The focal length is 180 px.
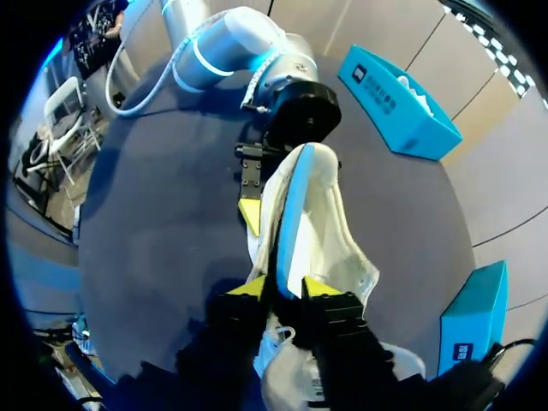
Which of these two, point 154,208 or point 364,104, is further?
point 364,104

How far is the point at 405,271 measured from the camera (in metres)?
0.252

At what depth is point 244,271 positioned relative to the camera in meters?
0.199

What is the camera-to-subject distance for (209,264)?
191mm

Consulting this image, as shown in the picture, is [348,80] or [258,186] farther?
[348,80]

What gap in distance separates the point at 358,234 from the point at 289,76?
0.246 metres

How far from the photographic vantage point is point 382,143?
36.8 centimetres

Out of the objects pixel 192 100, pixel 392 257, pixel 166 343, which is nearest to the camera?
pixel 166 343

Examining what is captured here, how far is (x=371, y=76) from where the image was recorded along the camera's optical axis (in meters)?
0.350

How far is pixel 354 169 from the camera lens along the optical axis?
0.995 feet

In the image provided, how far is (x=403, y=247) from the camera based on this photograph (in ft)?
0.881

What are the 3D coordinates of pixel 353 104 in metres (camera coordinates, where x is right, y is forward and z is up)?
(0.185, 0.412, 0.295)

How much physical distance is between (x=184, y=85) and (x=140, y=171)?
16.1 cm

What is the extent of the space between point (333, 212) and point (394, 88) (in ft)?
1.278

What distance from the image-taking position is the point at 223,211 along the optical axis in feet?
0.720

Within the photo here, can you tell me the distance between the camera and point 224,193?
229mm

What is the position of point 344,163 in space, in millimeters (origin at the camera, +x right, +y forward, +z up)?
(104, 303, 83)

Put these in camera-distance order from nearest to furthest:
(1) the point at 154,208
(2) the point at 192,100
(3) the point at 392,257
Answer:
(1) the point at 154,208, (3) the point at 392,257, (2) the point at 192,100

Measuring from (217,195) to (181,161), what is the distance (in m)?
0.085

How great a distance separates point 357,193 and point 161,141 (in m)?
0.343

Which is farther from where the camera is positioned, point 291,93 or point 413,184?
point 413,184

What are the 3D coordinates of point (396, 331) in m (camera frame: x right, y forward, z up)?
(0.184, 0.206, -0.202)

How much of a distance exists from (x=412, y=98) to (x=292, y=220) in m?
0.397
